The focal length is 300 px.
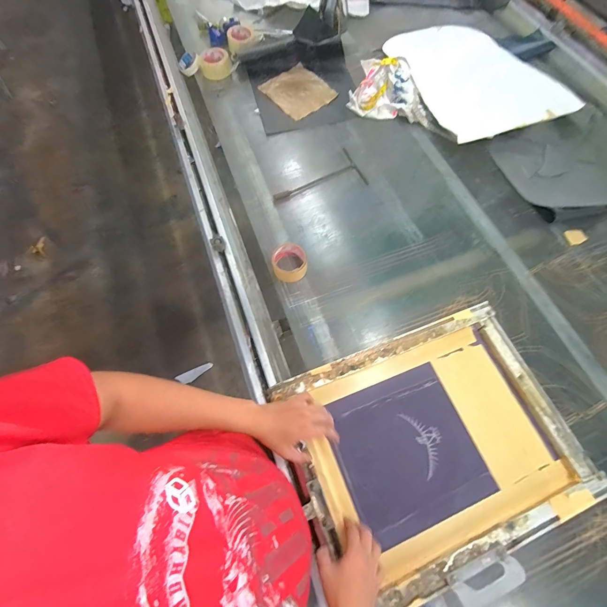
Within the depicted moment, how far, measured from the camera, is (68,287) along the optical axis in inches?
62.10

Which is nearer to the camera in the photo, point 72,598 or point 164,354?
point 72,598

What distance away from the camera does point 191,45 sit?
1177 mm

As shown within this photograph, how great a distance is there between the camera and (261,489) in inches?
14.45

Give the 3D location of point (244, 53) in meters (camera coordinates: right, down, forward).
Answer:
(-0.206, -0.869, 1.059)

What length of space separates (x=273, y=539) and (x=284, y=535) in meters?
0.028

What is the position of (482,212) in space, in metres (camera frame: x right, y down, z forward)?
(0.502, -0.255, 0.853)

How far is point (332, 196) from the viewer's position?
0.877 meters

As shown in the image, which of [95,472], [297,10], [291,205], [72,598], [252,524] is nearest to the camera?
[72,598]

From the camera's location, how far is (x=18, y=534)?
171 millimetres

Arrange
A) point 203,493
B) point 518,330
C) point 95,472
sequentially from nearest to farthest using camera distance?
1. point 95,472
2. point 203,493
3. point 518,330

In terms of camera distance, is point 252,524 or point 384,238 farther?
point 384,238

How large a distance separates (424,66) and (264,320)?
99.1 cm

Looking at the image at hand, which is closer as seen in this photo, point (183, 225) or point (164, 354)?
point (164, 354)

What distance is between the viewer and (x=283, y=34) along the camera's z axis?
3.554 feet

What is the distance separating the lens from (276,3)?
45.65 inches

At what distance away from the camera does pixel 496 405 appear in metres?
0.669

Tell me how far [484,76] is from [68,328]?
2025 mm

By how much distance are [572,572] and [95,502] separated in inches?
31.10

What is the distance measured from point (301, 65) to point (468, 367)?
1.102m

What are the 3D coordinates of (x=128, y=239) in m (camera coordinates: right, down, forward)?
(-0.975, -0.355, 1.699)

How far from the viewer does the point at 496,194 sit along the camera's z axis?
864 millimetres

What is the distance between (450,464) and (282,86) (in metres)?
1.212
